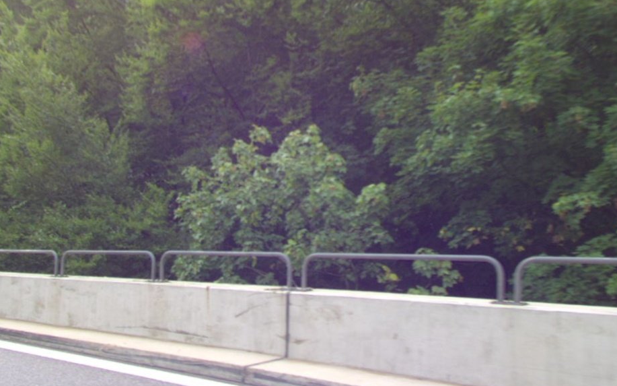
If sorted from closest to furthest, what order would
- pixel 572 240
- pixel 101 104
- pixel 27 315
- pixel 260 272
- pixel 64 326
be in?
pixel 64 326
pixel 27 315
pixel 572 240
pixel 260 272
pixel 101 104

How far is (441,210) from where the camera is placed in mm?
11579

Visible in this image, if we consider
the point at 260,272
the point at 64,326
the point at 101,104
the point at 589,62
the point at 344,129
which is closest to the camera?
the point at 589,62

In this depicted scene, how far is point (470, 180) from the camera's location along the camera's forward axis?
9540 millimetres

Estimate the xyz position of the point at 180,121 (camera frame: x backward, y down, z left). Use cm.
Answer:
(-1794, -185, 344)

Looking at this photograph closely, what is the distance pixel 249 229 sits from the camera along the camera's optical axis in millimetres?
12095

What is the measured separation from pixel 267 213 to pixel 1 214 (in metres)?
9.14

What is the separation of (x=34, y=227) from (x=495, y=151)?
10295 mm

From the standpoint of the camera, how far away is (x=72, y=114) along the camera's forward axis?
15.9 m

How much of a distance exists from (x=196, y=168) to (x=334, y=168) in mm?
6101

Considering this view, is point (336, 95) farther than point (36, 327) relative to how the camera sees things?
Yes

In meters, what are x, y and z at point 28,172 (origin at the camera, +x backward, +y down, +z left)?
(-15.01, -0.46, 6.39)

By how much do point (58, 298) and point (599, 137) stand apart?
829cm

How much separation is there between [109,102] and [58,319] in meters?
11.6

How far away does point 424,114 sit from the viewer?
1115 centimetres

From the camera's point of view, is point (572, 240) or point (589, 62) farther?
point (572, 240)

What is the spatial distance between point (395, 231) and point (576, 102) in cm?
403

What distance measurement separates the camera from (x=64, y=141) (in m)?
14.3

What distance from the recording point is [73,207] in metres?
15.0

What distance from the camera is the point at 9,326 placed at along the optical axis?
9.98 m

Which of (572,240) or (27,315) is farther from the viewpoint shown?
(572,240)

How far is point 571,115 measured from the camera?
9.22 metres

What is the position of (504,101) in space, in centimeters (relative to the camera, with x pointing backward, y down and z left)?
(-838, -107, -237)
